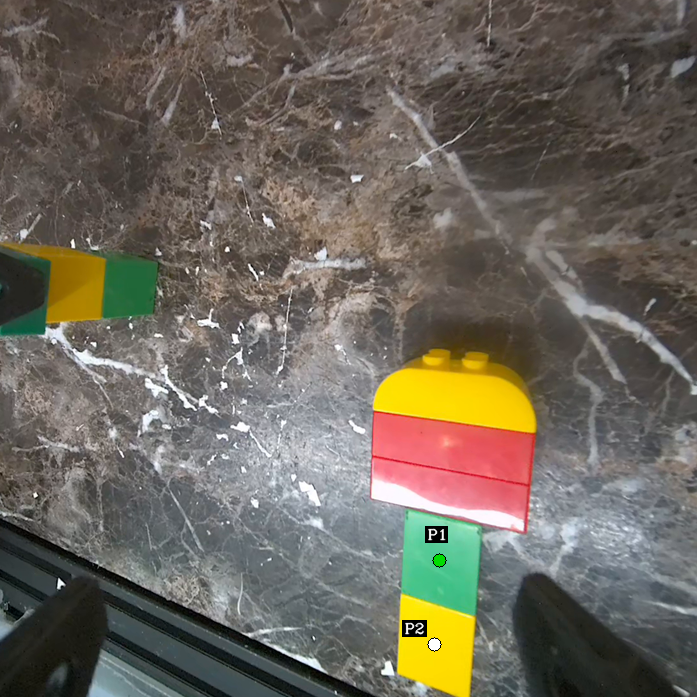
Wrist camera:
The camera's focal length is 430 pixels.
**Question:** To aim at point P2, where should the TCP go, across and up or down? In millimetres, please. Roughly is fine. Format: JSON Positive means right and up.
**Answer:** {"right_mm": 54, "up_mm": -104}

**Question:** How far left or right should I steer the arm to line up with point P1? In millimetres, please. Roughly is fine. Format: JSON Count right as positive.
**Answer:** {"right_mm": 54}

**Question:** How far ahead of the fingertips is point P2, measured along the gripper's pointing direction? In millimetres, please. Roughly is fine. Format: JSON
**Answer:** {"value_mm": 54}

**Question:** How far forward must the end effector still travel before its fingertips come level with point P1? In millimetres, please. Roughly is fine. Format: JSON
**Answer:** {"value_mm": 66}

